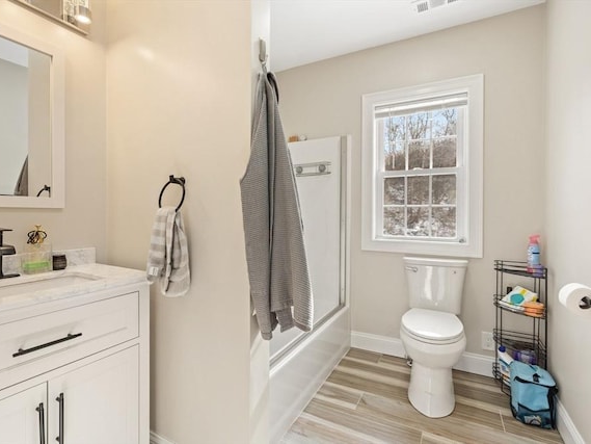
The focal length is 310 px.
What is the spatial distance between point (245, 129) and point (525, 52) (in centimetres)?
202

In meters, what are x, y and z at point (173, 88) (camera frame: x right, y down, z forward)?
(-0.56, -0.61, 1.38)

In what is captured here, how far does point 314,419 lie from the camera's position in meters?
1.71

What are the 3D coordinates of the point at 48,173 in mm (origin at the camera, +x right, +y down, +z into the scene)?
(-1173, -231, 1405)

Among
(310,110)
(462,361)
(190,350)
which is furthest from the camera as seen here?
(310,110)

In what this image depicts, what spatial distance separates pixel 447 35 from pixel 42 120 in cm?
258

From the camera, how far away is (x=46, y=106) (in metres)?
1.39

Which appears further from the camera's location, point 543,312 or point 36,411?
point 543,312

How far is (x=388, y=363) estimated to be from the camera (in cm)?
236

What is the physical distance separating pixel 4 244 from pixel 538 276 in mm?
2811

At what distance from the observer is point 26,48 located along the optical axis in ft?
4.34

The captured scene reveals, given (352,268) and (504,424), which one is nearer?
(504,424)

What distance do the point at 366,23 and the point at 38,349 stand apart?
8.40ft

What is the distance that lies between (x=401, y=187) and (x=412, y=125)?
496 millimetres

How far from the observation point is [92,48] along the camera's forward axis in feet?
5.11

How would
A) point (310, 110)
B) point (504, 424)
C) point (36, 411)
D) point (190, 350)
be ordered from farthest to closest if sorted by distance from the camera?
point (310, 110) → point (504, 424) → point (190, 350) → point (36, 411)

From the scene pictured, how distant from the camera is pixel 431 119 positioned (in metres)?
2.41

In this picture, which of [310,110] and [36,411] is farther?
[310,110]

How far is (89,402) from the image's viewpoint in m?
1.13

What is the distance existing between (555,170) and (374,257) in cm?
125

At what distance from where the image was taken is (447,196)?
92.5 inches

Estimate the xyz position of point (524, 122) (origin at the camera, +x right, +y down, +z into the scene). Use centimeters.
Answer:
(149, -65, 206)

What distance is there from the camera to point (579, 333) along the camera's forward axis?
1503mm
